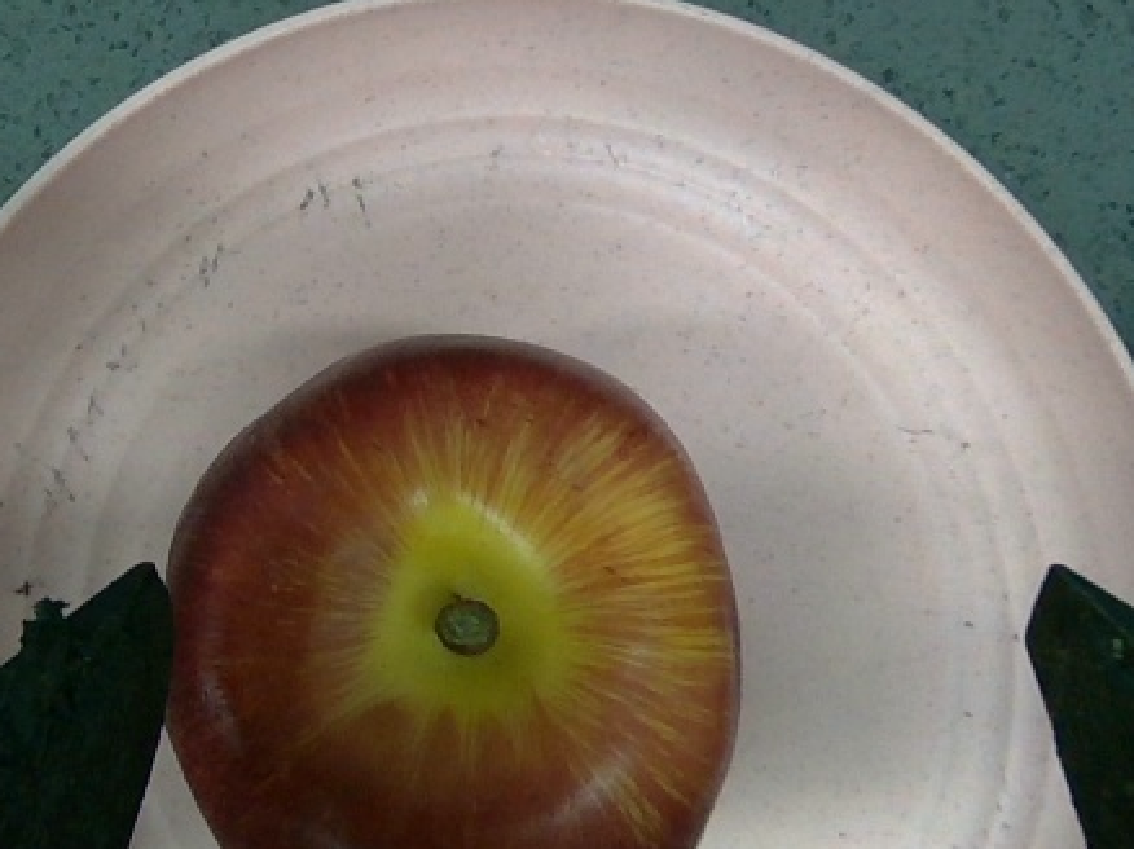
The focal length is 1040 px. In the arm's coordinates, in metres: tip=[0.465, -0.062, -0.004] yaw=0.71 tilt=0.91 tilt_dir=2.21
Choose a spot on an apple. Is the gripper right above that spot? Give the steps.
Apple: at (454, 694)
Where the gripper would land: (576, 623)
Offset right in the image ~ -0.013 m
Offset up in the image ~ -0.007 m
Image right, in the arm's axes = (cos(yaw), sin(yaw)) = (cos(0.71), sin(0.71)) = (0.758, 0.652)
Image up, in the arm's axes = (-sin(yaw), cos(yaw)) = (-0.652, 0.758)
Move = offset right * image right + offset up * image up = -0.013 * (0.758, 0.652) + (-0.007) * (-0.652, 0.758) = (-0.005, -0.014) m
New position = tip + move = (0.465, -0.062) + (-0.005, -0.014) = (0.460, -0.076) m
Length of the move = sqrt((-0.005)**2 + (-0.014)**2) = 0.015 m
Lined up (within 0.02 m)? 0.015 < 0.02, so yes
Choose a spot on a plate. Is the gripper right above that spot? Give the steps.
Plate: at (627, 179)
Where the gripper would land: (576, 623)
Offset right in the image ~ 0.022 m
Offset up in the image ~ 0.096 m
Image right, in the arm's axes = (cos(yaw), sin(yaw)) = (cos(0.71), sin(0.71)) = (0.758, 0.652)
Image up, in the arm's axes = (-sin(yaw), cos(yaw)) = (-0.652, 0.758)
Move = offset right * image right + offset up * image up = 0.022 * (0.758, 0.652) + 0.096 * (-0.652, 0.758) = (-0.046, 0.087) m
New position = tip + move = (0.465, -0.062) + (-0.046, 0.087) = (0.419, 0.025) m
Length of the move = sqrt((-0.046)**2 + 0.087**2) = 0.098 m
Lined up (within 0.02 m)? 0.098 >= 0.02, so no
